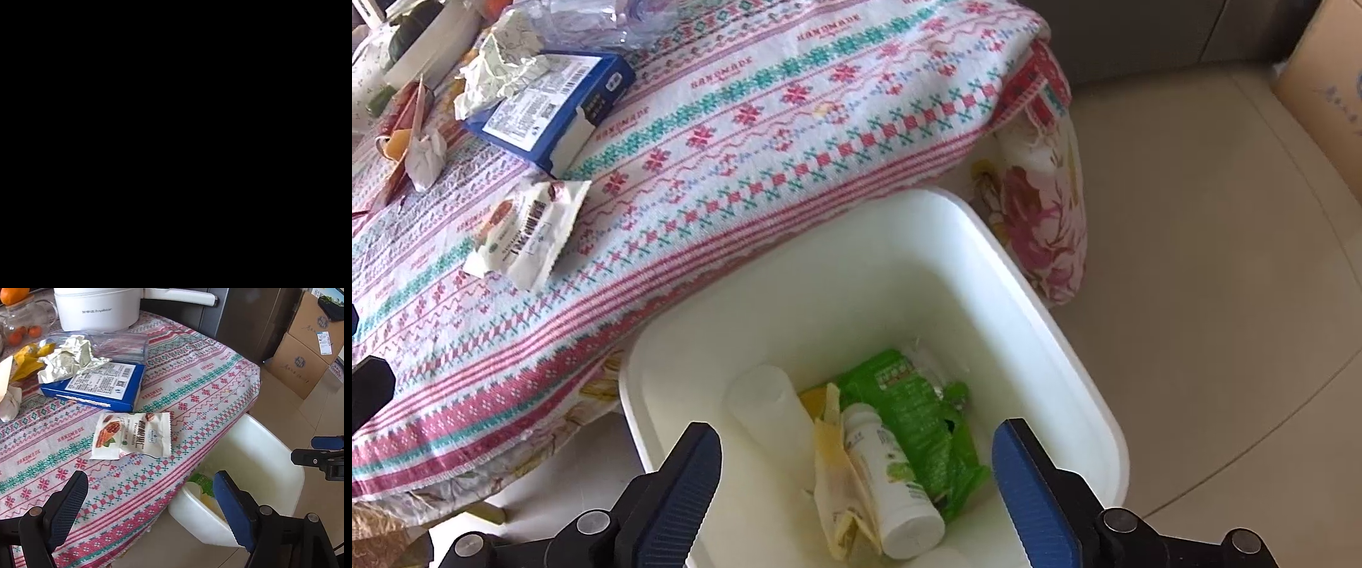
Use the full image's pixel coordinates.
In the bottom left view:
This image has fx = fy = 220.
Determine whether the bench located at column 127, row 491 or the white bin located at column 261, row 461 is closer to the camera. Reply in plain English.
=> The bench located at column 127, row 491 and the white bin located at column 261, row 461 differ in depth, and the closer of them is the bench.
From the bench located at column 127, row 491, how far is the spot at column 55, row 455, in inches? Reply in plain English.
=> The vector from the bench located at column 127, row 491 to the spot at column 55, row 455 has a length of 4.2 inches.
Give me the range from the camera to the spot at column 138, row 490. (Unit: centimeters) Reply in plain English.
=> The camera sees the spot at column 138, row 490 at a depth of 20.6 centimeters.
